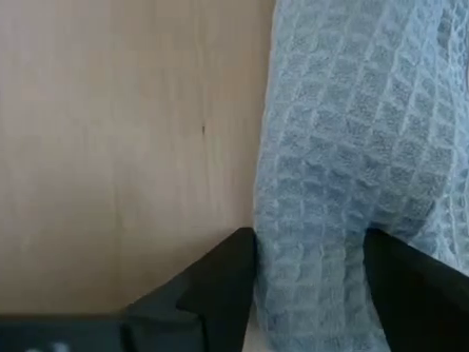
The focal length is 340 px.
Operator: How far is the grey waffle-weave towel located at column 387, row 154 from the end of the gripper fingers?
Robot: around 3.8cm
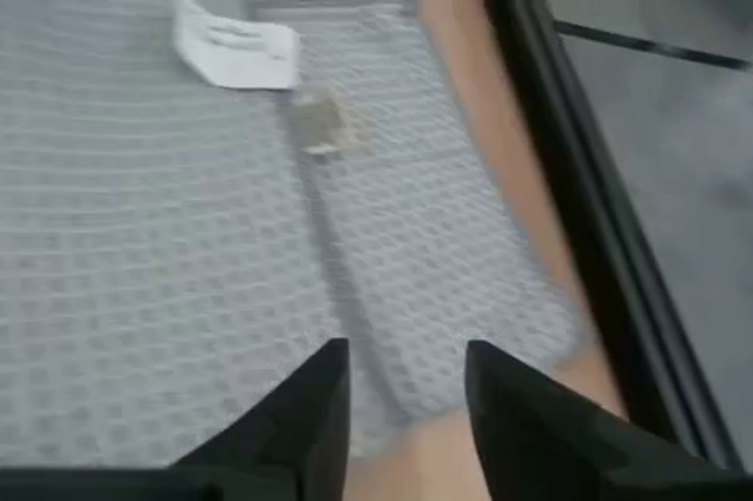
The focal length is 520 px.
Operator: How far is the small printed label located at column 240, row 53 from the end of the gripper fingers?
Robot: around 17.4cm
